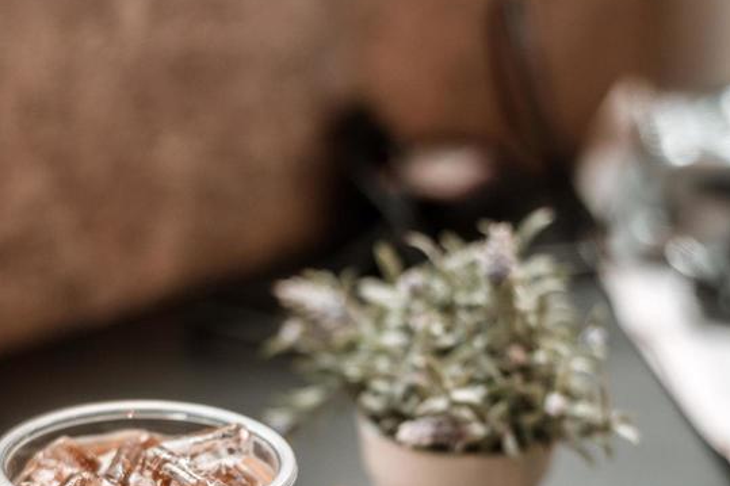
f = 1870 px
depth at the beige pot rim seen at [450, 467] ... 685 mm
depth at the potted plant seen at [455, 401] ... 673 mm
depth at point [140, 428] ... 644 mm
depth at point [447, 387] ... 677 mm
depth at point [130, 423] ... 640 mm
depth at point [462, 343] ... 697 mm
